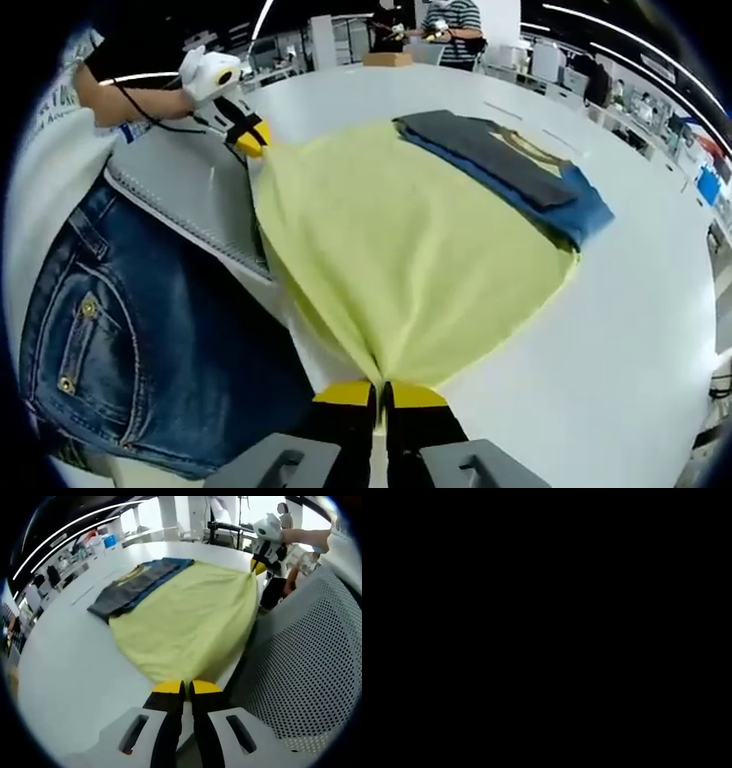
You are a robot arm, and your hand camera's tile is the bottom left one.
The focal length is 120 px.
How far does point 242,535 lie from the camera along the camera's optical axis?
4.105 feet

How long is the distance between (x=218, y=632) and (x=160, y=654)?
8.9cm

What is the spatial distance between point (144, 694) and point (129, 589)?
274 mm

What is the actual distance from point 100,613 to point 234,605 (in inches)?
11.83

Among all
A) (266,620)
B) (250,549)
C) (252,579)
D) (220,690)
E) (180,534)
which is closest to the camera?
(220,690)

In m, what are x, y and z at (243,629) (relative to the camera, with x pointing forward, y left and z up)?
(0.164, -0.086, 0.001)

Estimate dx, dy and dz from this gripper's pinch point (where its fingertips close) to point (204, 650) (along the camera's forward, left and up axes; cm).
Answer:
(1.8, -2.4, 2.7)

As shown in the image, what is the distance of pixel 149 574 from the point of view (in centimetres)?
33.5

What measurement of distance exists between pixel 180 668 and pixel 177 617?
0.10 m

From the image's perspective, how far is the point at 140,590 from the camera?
0.28 meters

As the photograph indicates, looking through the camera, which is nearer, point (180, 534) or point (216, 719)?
point (216, 719)

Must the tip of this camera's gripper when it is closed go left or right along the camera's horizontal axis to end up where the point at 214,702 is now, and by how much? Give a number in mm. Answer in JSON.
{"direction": "right", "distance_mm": 22}

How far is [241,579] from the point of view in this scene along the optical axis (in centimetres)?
25.8

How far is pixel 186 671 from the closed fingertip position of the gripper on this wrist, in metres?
0.008

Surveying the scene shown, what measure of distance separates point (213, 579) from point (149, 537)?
9.664 ft

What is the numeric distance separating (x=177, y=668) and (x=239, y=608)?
13.8cm

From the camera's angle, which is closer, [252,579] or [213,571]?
[252,579]

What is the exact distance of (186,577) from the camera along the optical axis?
309 millimetres

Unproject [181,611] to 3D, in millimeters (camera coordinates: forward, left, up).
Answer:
(224, 9, 37)

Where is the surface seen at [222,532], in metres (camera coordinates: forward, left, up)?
(1.469, -0.604, 1.635)

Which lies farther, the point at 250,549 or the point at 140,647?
the point at 250,549

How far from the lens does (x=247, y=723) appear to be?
0.04 m

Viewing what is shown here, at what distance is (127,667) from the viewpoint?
164mm

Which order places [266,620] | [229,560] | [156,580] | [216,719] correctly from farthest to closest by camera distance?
[229,560]
[156,580]
[266,620]
[216,719]

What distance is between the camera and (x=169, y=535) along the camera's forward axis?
2.57m

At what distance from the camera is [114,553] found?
31.10 inches

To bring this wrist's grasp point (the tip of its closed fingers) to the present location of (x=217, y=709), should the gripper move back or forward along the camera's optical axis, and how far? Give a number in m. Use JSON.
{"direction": "back", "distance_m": 0.061}
